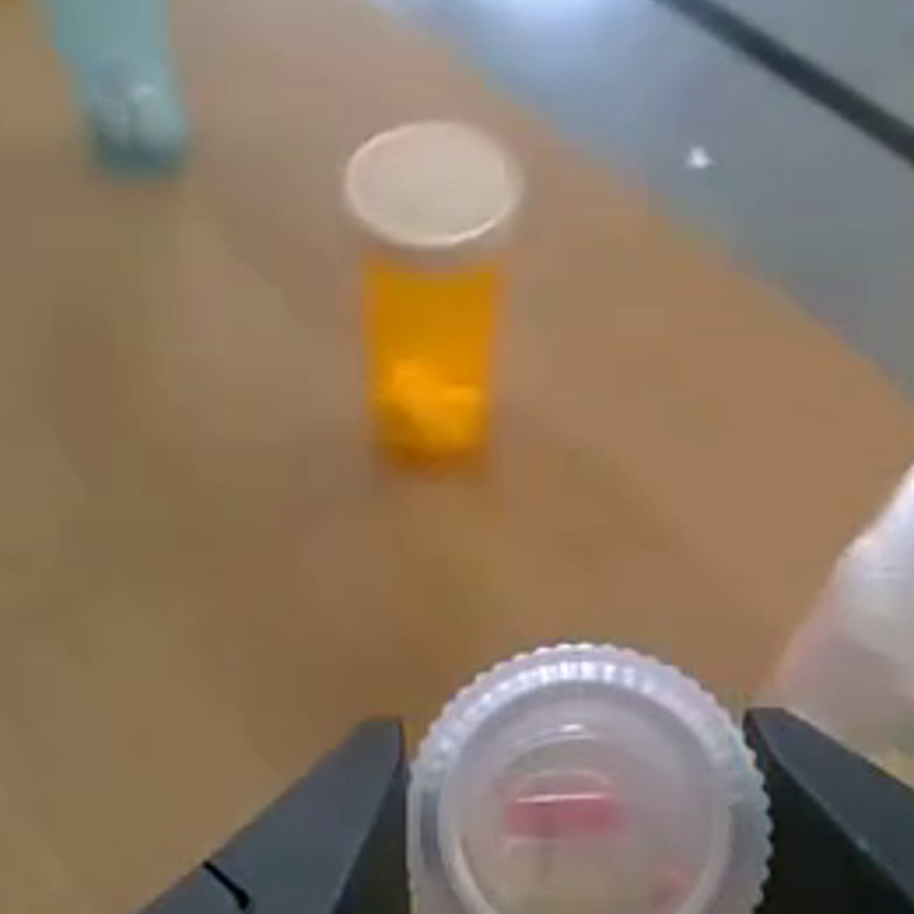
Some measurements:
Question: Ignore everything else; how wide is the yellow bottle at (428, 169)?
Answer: 0.9 inches

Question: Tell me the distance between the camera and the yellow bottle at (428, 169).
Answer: 6.7 inches

